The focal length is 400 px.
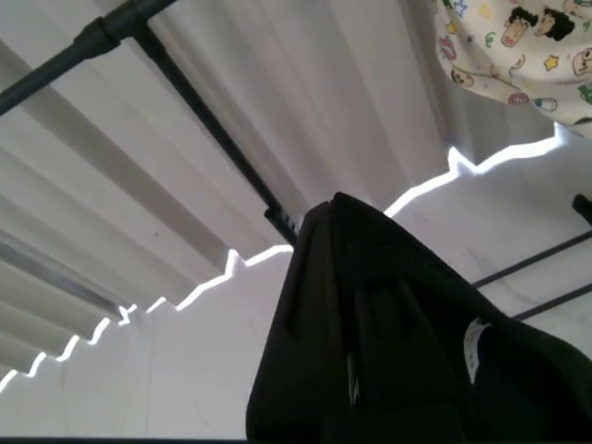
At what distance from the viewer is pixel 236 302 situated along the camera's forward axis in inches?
62.40

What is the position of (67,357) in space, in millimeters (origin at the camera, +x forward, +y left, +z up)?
(1815, 1040, -615)

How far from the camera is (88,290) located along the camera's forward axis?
5.392 feet

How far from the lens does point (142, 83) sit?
1102mm

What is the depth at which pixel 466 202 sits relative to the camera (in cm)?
139.7

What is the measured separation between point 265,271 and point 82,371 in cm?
92.8

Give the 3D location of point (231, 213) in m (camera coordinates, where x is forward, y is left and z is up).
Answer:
(1.563, 0.250, 0.030)

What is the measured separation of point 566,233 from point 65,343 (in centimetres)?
206.6

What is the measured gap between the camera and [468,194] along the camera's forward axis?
4.633 feet

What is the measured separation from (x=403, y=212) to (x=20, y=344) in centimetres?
174.3

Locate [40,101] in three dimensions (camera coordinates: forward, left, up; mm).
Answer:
(1033, 660, 311)

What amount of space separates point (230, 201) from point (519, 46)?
1.082 metres

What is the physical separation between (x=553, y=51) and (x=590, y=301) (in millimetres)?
769

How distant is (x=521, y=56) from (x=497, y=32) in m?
0.053

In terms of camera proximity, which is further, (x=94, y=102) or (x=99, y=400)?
(x=99, y=400)

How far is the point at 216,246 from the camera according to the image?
1.680 meters

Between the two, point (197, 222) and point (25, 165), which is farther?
point (197, 222)

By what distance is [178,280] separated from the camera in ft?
5.787

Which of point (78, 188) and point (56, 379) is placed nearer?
point (78, 188)

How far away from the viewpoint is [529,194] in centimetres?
131.5

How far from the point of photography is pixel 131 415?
148.6 cm
